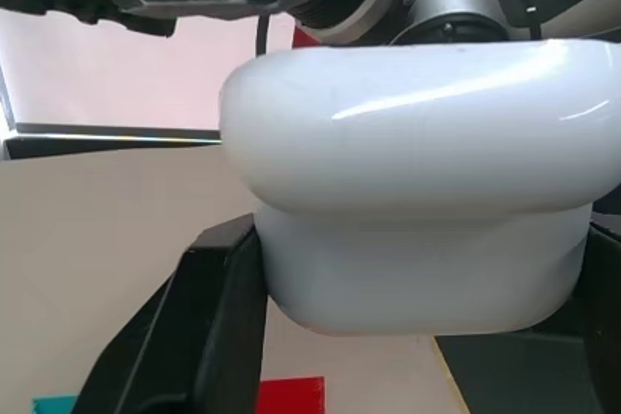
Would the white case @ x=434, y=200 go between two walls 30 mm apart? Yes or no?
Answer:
No
